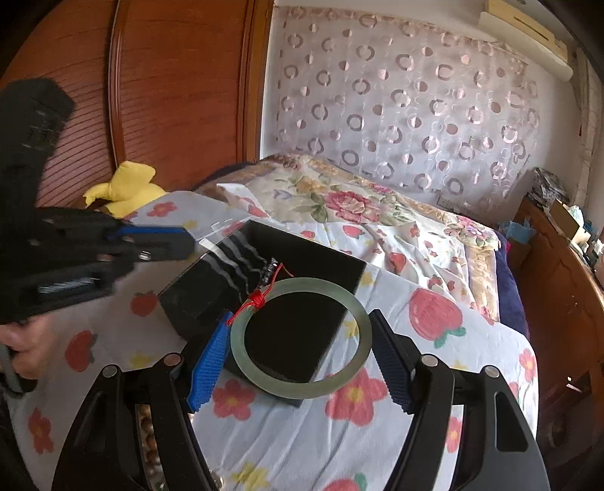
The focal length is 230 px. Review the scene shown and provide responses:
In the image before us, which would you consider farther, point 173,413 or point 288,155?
point 288,155

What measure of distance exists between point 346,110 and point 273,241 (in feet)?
6.127

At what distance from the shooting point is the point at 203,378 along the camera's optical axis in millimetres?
72

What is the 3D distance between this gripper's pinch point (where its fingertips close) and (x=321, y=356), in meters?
0.029

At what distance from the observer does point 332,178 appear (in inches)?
46.76

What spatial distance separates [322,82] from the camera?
1.556m

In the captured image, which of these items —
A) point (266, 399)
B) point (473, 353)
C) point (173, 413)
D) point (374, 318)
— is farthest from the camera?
point (473, 353)

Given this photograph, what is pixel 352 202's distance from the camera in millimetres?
1016

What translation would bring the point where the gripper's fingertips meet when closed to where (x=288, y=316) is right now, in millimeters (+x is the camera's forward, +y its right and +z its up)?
(30, -10, -6)

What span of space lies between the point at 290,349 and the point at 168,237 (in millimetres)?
104

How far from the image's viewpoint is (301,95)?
169.7 centimetres

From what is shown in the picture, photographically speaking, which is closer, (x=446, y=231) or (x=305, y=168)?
(x=446, y=231)

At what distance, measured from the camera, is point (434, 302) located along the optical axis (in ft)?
0.802

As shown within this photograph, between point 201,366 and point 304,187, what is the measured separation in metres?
1.036

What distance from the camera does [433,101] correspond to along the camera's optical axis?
126.1 centimetres

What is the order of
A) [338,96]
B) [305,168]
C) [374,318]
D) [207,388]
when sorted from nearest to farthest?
[207,388] → [374,318] → [305,168] → [338,96]

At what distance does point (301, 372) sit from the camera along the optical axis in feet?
0.410

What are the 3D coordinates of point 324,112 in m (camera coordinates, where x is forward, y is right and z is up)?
(1.715, 0.198, 1.216)

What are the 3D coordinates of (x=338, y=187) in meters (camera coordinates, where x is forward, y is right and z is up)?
(1.119, 0.184, 0.338)

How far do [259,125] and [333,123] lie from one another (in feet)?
2.419

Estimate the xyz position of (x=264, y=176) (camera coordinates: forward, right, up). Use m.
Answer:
(1.033, -0.173, 0.363)

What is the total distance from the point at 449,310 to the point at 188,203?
42.9 centimetres

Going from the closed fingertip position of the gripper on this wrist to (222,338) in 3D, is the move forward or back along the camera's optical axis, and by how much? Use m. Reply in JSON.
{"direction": "back", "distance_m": 0.032}

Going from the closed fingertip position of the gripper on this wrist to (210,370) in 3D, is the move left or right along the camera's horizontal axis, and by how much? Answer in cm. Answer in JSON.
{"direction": "left", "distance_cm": 3.7}

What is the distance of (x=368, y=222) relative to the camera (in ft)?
2.953

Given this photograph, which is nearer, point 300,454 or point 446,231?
point 300,454

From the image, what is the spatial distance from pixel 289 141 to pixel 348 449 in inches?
88.45
